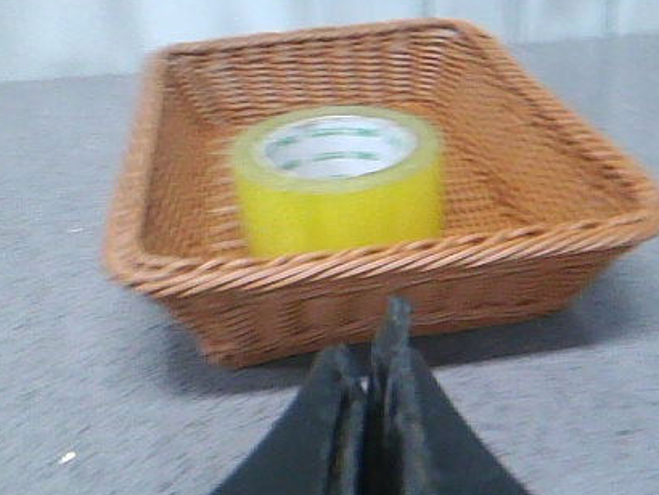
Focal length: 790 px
Checking: how far is the spot at (404, 95) from my camera right now, in centimeters? Number only.
Answer: 59.8
Which one is closer up, the spot at (229, 177) or the spot at (434, 217)?
Answer: spot at (434, 217)
Does the spot at (412, 400) appear closer to the camera than the spot at (339, 320) in this picture?
Answer: yes
camera to the spot at (179, 232) distance pls
Use centimeters. Number only.
Answer: 40.0
What's the depth to the spot at (637, 420), in centimeters? Number only.
Answer: 30.9
Report the point-to-point distance between the spot at (229, 177) and the spot at (179, 232). Use centimeters. Number only.
Answer: 11.5
